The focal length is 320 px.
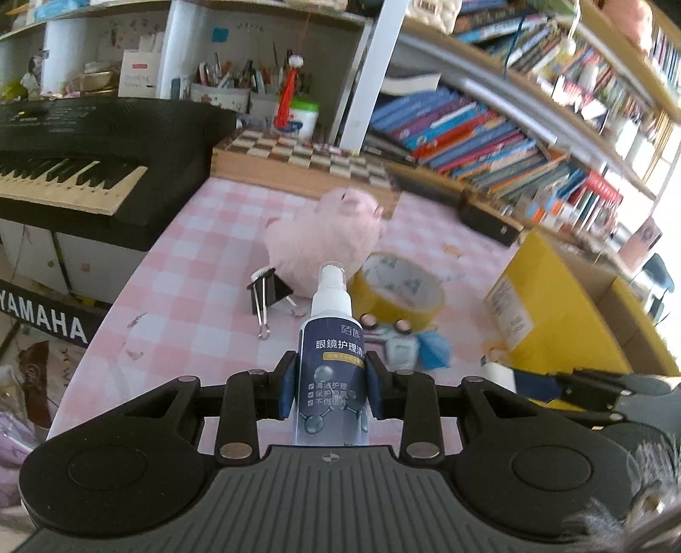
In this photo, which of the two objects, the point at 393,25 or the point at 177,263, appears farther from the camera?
the point at 393,25

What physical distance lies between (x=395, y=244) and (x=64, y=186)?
0.47m

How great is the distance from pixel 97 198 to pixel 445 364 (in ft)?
1.39

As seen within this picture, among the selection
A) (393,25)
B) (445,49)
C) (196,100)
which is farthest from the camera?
(196,100)

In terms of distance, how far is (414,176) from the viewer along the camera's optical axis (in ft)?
1.97

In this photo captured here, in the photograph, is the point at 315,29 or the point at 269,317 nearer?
the point at 269,317

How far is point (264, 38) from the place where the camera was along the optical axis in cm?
61.4

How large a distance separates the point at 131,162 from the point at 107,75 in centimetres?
46.4

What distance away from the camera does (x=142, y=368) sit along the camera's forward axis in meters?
0.20

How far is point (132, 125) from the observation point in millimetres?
413

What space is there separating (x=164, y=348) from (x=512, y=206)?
0.78 m

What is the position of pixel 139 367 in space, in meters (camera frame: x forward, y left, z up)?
(0.196, 0.137, -0.061)

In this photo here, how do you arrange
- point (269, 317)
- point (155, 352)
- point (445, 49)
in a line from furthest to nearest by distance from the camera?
point (445, 49) > point (269, 317) > point (155, 352)

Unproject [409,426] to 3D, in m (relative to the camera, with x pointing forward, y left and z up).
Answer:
(0.069, -0.019, -0.034)

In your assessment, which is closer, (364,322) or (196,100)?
(364,322)

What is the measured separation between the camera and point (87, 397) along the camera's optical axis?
0.533 ft

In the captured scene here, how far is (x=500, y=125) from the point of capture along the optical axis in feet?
1.88

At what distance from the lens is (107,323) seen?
210 mm

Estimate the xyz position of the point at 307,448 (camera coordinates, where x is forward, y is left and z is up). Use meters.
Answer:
(0.062, 0.005, -0.035)

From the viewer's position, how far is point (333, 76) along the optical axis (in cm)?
66.4

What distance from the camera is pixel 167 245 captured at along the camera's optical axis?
30.0cm

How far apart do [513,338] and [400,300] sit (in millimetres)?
145

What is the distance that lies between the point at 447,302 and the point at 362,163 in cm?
28.3
